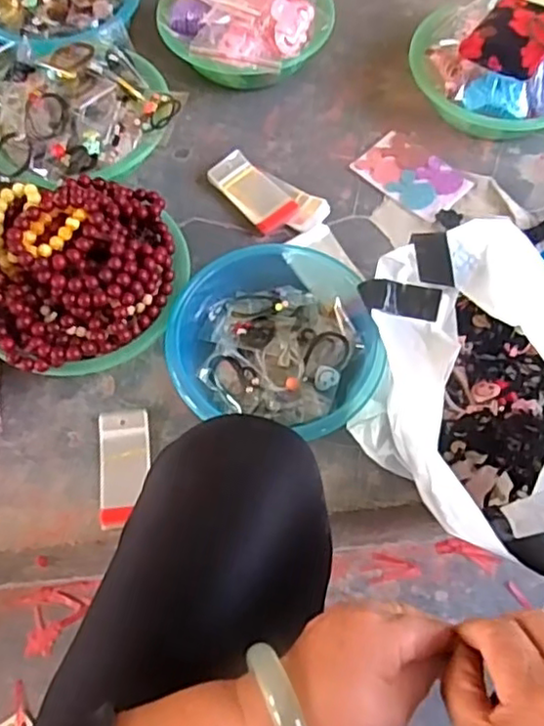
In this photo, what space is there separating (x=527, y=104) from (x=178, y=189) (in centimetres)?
46.3

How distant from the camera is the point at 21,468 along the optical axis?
70.6 centimetres

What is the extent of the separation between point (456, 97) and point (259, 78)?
267mm

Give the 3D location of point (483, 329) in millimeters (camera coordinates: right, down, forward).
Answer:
(229, -36, 701)

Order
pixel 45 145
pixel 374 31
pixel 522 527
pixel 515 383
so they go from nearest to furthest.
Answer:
pixel 522 527, pixel 515 383, pixel 45 145, pixel 374 31

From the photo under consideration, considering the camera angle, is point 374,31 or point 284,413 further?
point 374,31

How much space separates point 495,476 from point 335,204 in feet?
1.341

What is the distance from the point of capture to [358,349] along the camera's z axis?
2.368 ft

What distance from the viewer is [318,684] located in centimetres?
30.3

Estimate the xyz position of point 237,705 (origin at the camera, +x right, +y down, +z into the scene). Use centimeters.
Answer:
(-1.6, 16.3, 30.9)

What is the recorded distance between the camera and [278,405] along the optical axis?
0.687 meters

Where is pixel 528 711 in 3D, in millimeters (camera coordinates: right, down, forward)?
(109, 148, 274)

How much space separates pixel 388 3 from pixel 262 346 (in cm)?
67.3

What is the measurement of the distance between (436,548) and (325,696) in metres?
0.576

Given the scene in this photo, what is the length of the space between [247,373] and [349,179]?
33.3 cm

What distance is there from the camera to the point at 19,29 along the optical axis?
909 mm

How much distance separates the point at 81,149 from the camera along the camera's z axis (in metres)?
0.794

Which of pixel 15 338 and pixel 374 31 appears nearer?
pixel 15 338

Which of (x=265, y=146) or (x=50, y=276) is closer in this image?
(x=50, y=276)

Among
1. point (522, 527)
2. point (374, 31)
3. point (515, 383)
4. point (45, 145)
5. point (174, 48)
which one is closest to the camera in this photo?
point (522, 527)

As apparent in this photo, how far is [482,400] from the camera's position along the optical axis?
25.31 inches

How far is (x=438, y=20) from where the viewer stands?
90.0 cm

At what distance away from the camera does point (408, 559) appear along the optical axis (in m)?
0.833
